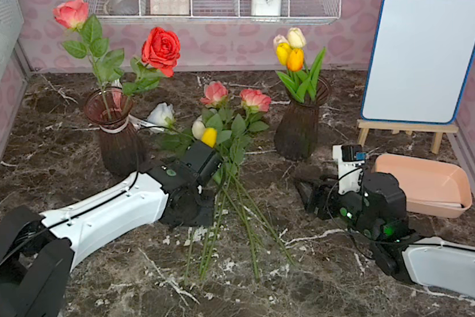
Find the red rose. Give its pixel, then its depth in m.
(161, 48), 0.738 m
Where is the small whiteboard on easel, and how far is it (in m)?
(417, 80), 0.961 m
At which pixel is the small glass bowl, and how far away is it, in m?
(121, 6), 0.940 m
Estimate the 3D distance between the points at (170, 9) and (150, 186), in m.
0.484
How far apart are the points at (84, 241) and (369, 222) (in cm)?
49.4
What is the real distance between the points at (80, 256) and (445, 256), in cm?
47.3
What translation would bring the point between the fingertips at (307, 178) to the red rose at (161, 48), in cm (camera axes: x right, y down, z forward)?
-28.7, -24.9, -16.1
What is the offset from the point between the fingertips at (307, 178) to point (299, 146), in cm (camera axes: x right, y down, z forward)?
0.3, -5.7, 9.7
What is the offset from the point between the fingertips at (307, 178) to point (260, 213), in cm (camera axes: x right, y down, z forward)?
-9.2, 8.7, 4.9
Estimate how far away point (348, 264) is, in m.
0.878
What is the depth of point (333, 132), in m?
1.093
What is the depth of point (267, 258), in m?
0.888
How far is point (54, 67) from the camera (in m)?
1.269
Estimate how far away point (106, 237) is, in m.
0.527
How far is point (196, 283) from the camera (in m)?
0.855
